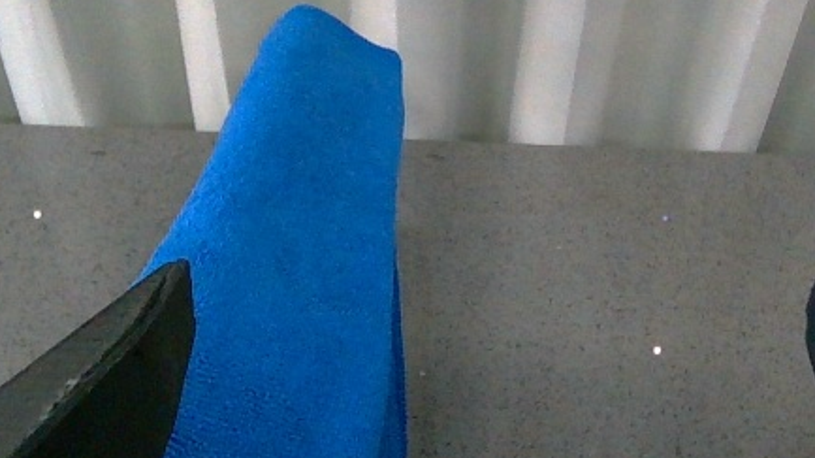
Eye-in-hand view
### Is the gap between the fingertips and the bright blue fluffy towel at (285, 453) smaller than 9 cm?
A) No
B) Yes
A

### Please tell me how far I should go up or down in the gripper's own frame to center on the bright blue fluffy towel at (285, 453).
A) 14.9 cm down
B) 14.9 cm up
A

